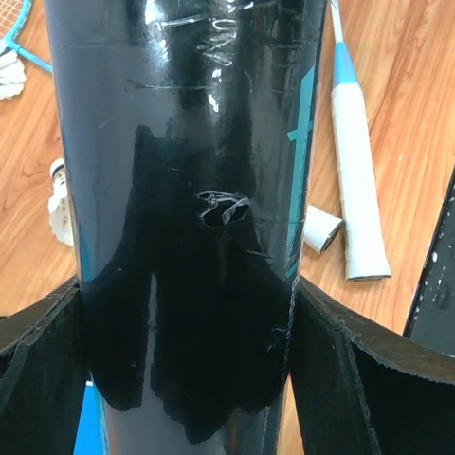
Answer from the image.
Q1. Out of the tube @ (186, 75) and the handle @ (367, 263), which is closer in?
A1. the tube

